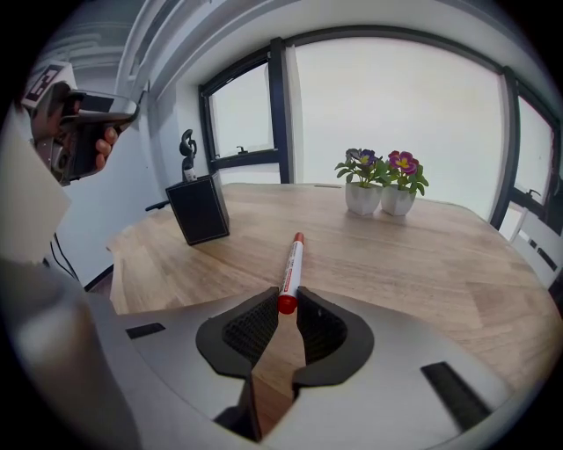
[request] For this image, determine the depth of the surface at (322, 233). (in centimeters) Round it. Tell me briefly.
[reply] Roughly 24 centimeters from the viewpoint.
[request] What depth would a depth sensor at the camera report for the surface at (269, 166) (centimeters)? Round it. Tell me briefly.
[reply] About 100 centimeters from the camera.
[request] Depth check: which is nearer the camera, the surface at (319, 222) or the surface at (257, 242)? Tell me briefly.
[reply] The surface at (257, 242).
[request] What is the Euclidean distance between the surface at (296, 253) and the surface at (322, 233) (centimeters)? Round it. Tell me briefly.
[reply] roughly 10 centimeters
[request] i need the depth for the surface at (296, 253)
(in centimeters) Round it. Tell me briefly.
[reply] The surface at (296, 253) sits about 16 centimeters away.
[request] Is the surface at (362, 242) or is the surface at (325, 118) the farther one from the camera? Tell me briefly.
[reply] The surface at (325, 118) is farther.
[request] In three-dimensional space, how far apart are the surface at (362, 242) and the surface at (325, 118) (centimeters)? Round it. Tell me briefly.
[reply] 88 centimeters
